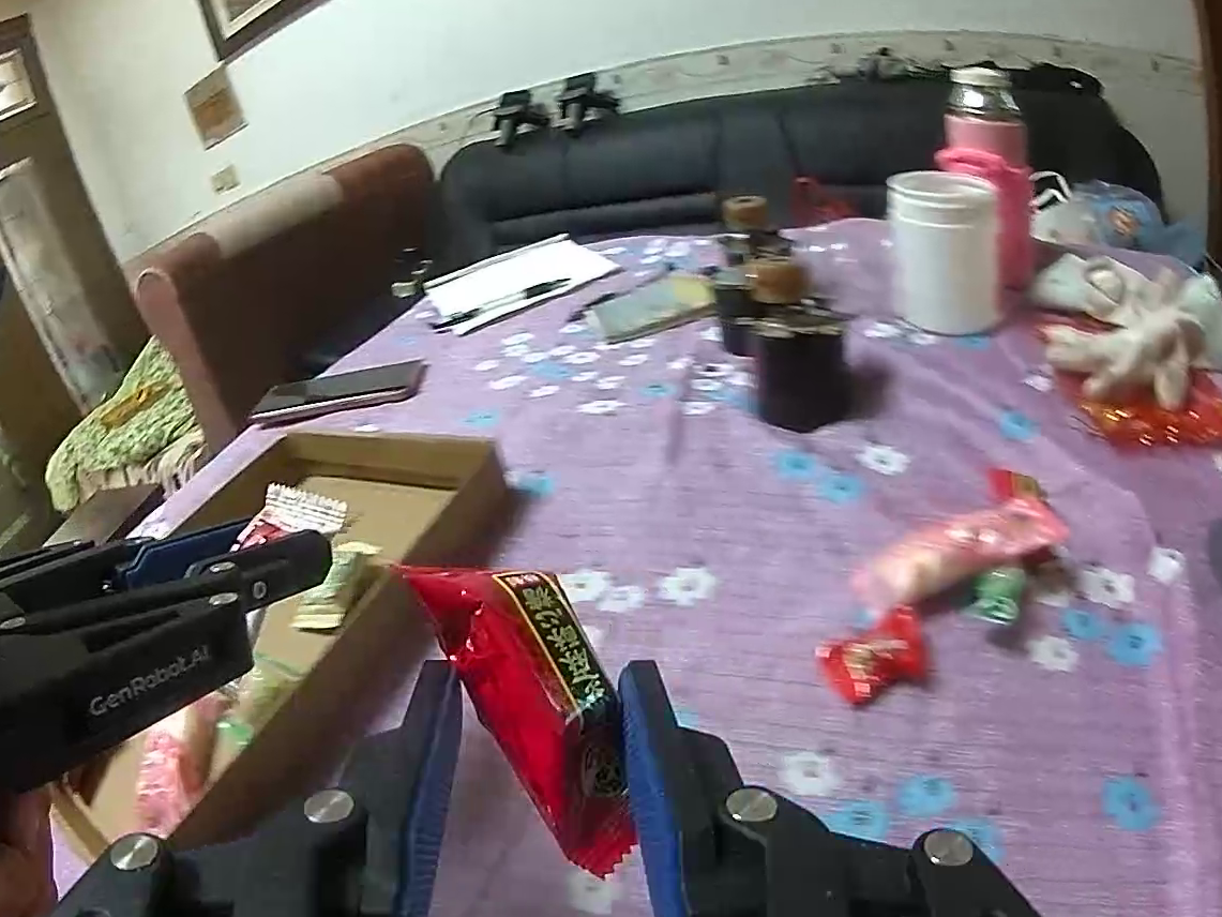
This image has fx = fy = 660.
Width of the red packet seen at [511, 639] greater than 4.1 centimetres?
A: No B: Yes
A
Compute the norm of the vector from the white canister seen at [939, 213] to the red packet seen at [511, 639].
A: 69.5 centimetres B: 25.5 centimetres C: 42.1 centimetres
C
